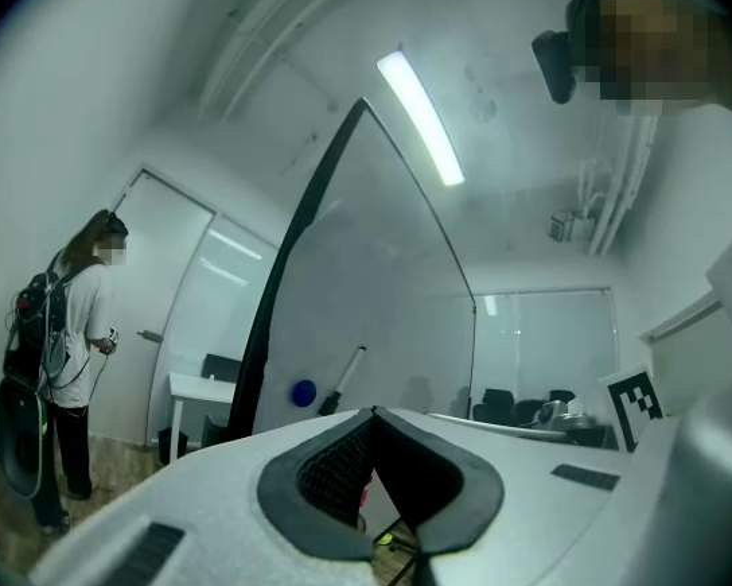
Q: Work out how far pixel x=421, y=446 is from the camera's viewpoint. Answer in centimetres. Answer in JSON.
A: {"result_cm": 6.6}
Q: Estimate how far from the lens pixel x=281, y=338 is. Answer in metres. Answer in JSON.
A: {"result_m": 0.185}
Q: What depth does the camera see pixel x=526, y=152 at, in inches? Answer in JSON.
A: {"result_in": 66.6}
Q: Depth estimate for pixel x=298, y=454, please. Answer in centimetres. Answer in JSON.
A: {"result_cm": 5.8}
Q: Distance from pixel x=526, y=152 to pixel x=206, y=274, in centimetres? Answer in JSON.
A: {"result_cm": 358.1}
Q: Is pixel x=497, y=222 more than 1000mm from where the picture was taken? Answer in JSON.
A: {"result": true}
